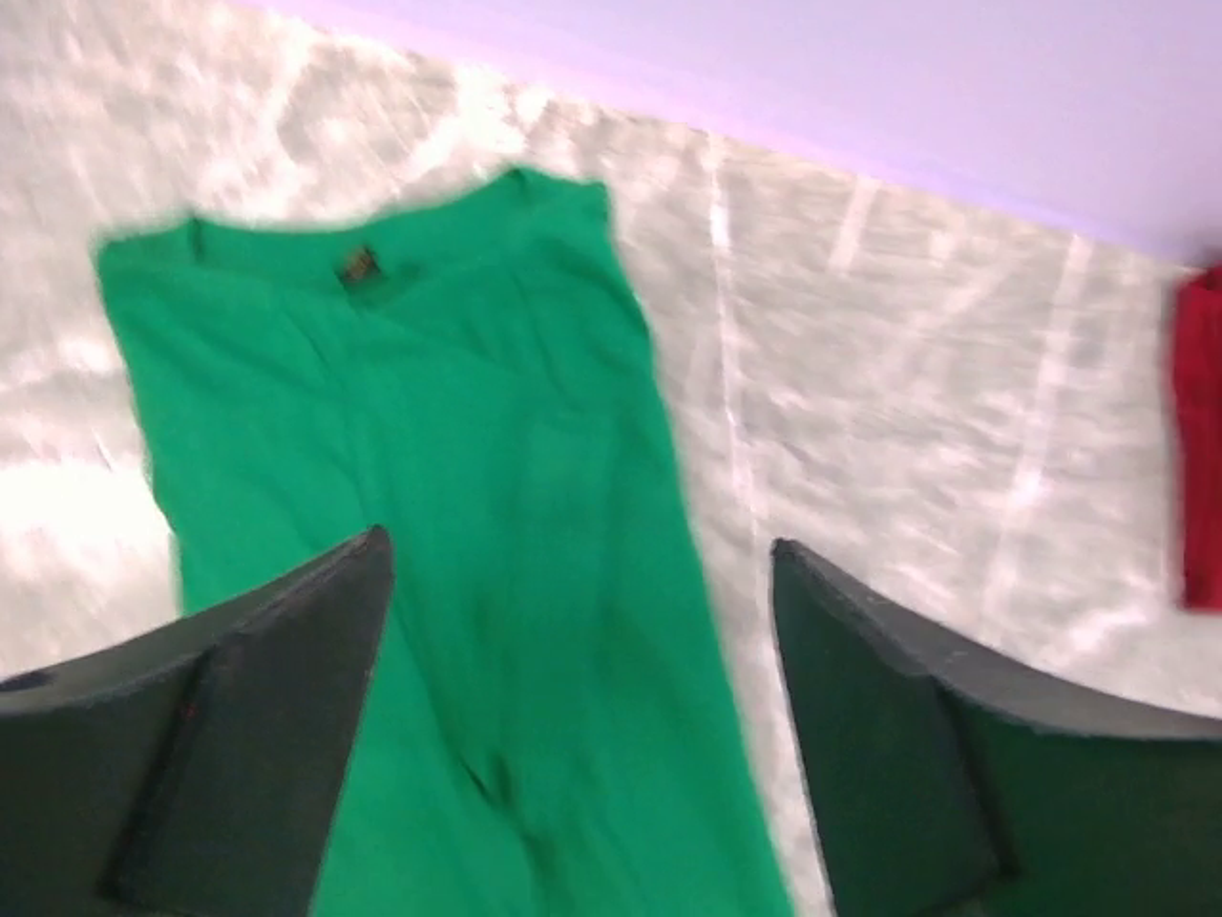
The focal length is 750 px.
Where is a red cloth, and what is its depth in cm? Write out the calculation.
Position in the image: (1203, 440)
Edge pixels: (1196, 276), (1196, 610)
Apparent size = 610 - 276 = 334 px
Actual size ~ 20.0 cm
Distance = focal length * actual size / apparent size = 750 * 20.0 / 334 = 44.9 cm
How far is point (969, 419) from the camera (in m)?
0.395
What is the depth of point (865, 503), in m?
0.371
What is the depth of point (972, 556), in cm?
38.8
